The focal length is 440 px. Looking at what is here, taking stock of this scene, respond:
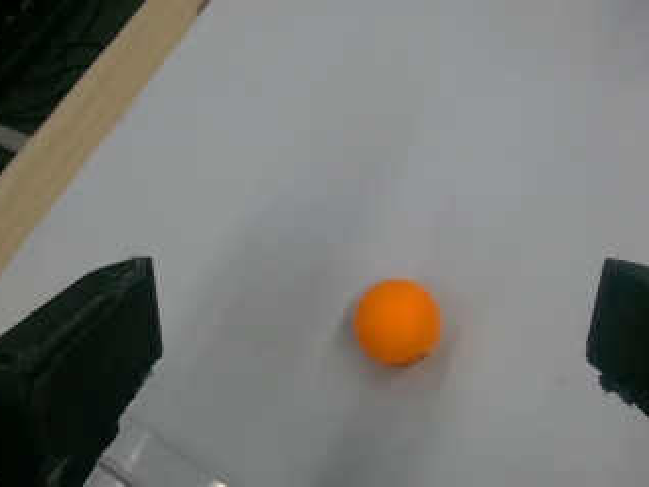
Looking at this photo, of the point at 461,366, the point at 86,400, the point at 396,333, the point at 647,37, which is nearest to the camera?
the point at 86,400

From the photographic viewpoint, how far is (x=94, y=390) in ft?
0.216

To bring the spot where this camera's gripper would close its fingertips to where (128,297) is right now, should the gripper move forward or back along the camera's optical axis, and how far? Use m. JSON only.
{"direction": "back", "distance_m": 0.038}

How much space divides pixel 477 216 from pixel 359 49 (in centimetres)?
15.6

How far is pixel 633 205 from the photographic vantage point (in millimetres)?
226

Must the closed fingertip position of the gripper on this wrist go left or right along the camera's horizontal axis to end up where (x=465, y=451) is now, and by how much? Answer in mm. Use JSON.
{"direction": "right", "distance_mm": 52}

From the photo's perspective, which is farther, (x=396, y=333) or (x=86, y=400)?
(x=396, y=333)

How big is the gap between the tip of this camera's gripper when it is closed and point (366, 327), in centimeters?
8.7

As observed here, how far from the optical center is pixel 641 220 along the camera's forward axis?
0.222 metres

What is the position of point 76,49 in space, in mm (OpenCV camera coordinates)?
(-931, -727, 1661)

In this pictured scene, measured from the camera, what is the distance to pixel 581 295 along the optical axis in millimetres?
214

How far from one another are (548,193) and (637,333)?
0.601ft

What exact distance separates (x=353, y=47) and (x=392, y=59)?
0.106 feet

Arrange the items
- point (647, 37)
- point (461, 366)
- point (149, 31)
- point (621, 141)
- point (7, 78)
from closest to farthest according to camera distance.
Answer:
point (461, 366) < point (621, 141) < point (647, 37) < point (149, 31) < point (7, 78)

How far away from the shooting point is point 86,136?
1.209 feet

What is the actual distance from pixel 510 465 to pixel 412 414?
4.6cm

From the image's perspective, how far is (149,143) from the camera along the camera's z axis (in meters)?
0.323

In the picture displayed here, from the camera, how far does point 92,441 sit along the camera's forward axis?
0.065 m

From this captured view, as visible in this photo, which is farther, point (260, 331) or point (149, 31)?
point (149, 31)

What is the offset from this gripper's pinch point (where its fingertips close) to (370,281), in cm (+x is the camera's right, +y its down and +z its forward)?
(1.3, 1.3, 12.9)

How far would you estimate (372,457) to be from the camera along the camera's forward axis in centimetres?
20.5

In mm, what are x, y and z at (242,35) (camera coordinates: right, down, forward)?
(-65, -165, 350)

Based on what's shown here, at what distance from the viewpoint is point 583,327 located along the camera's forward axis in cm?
20.8

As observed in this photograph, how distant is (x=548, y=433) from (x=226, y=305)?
0.176 m

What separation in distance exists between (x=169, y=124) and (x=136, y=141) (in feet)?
0.088

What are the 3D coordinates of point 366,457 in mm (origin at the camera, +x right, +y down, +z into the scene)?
(20, 100, 205)

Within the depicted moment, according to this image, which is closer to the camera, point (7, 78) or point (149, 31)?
point (149, 31)
